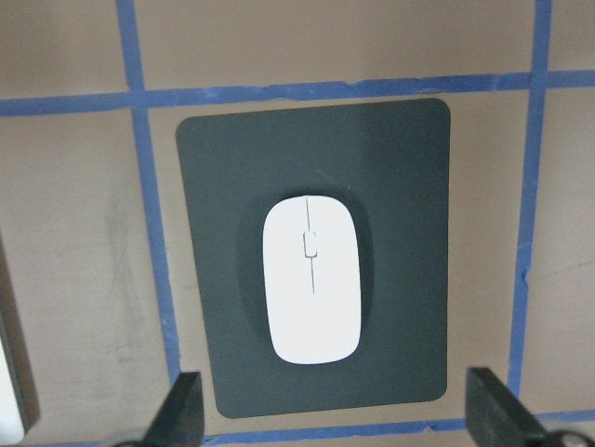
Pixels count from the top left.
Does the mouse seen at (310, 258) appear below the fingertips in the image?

No

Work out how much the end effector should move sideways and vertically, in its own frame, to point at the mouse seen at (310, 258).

0.005 m left and 0.026 m up

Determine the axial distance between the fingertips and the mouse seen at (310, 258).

0.100 m

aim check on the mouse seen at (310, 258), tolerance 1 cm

No

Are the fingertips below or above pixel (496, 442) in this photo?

Above

